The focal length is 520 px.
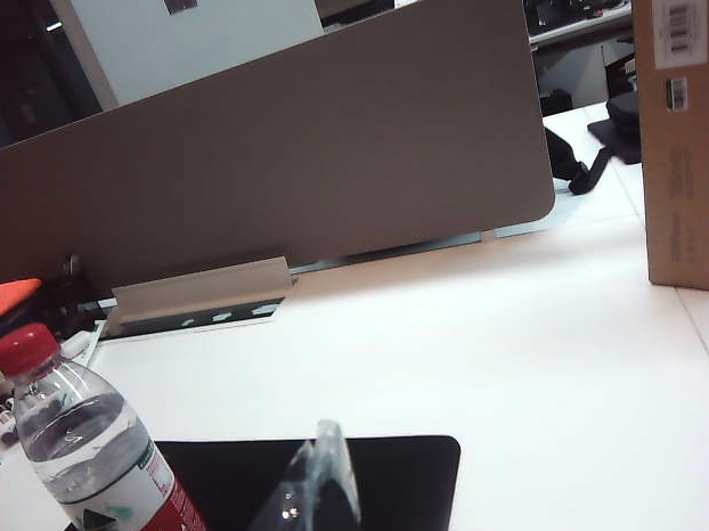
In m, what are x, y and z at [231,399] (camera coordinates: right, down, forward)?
(-0.142, 0.155, 0.606)

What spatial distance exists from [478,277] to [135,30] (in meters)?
2.06

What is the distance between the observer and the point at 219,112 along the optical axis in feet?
2.61

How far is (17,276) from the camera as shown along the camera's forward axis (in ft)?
3.50

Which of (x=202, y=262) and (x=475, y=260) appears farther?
(x=202, y=262)

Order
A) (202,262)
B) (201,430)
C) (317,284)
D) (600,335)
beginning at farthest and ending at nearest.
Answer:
(202,262) → (317,284) → (201,430) → (600,335)

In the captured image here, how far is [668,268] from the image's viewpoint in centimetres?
52.4

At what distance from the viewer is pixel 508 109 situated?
2.213 ft

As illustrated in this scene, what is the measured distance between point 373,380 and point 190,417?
0.22 m

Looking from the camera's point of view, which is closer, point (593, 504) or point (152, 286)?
point (593, 504)

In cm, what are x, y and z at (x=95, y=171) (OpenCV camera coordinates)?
(-44.4, -16.1, 89.9)

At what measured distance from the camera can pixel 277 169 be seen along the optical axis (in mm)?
807

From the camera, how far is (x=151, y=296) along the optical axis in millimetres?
941

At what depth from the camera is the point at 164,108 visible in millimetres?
817

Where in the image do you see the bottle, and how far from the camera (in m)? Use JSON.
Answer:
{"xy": [89, 456], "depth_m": 0.321}

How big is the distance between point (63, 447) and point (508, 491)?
0.30 metres

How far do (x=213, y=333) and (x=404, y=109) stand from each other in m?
0.43

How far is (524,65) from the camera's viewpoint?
0.65 m
